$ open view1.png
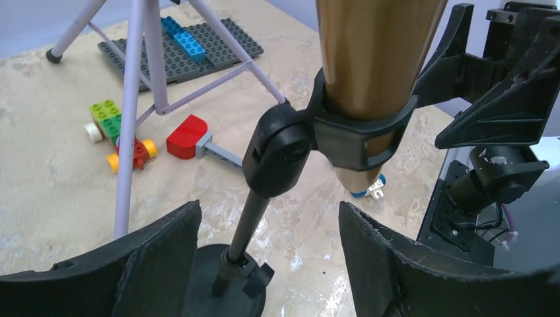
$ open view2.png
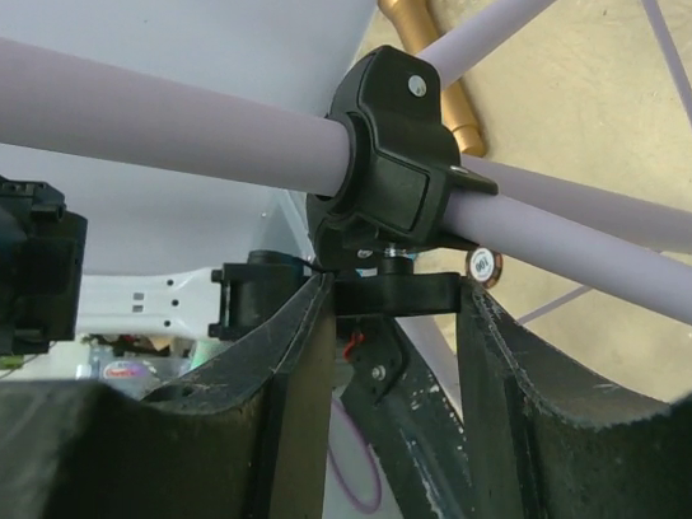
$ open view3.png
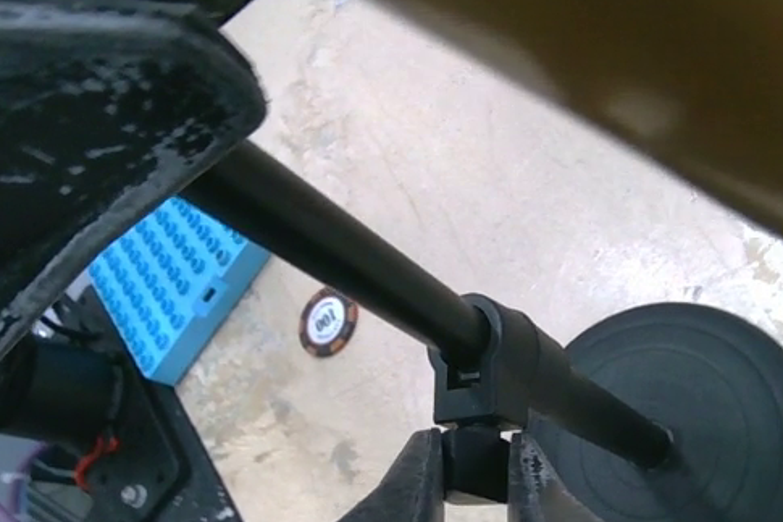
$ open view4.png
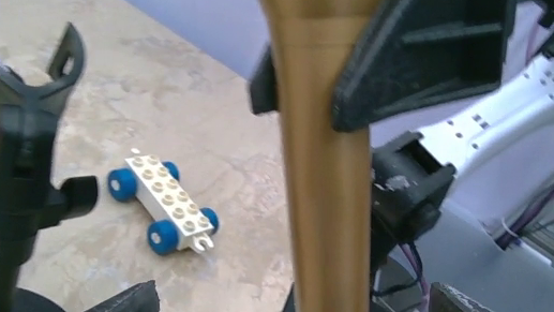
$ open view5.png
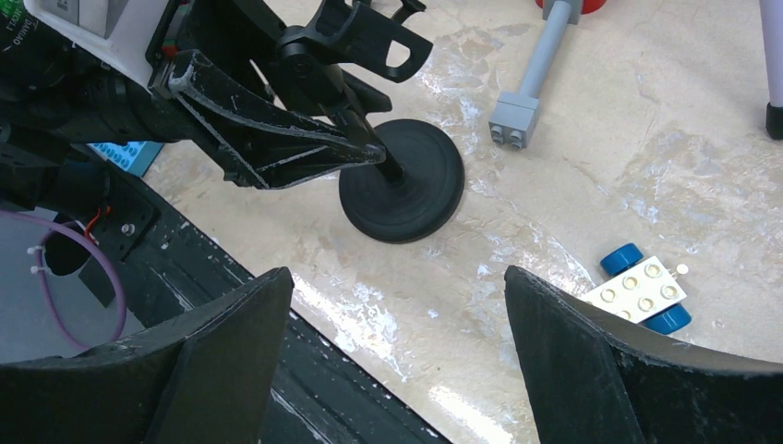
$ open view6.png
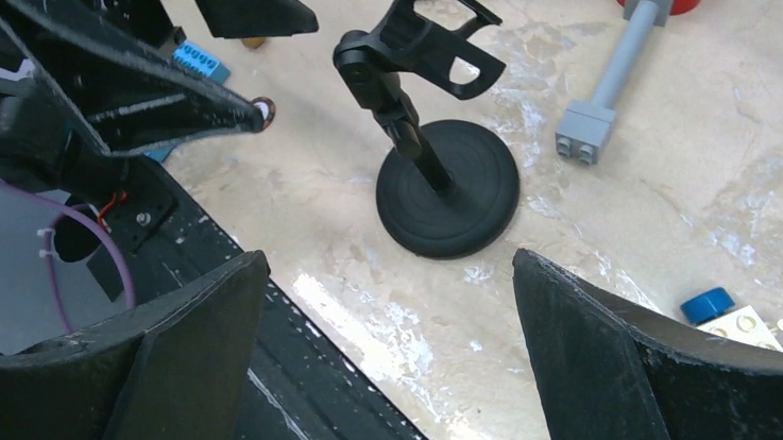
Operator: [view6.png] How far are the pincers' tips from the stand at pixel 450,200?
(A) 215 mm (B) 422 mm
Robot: A
